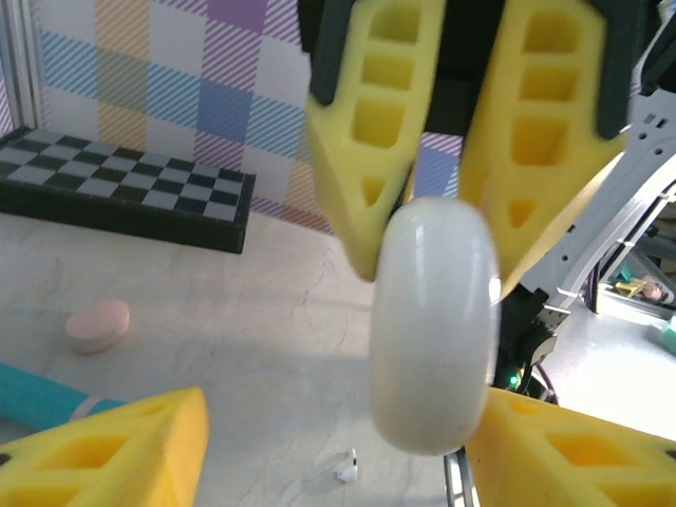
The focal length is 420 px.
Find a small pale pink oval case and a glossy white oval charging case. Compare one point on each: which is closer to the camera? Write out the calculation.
Small pale pink oval case: at (97, 324), depth ~ 38.5 cm
Glossy white oval charging case: at (432, 327), depth ~ 6.2 cm
Depths: 6.2 < 38.5
Closer: glossy white oval charging case
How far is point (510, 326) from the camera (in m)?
0.40
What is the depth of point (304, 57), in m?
0.63
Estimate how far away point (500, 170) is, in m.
0.08
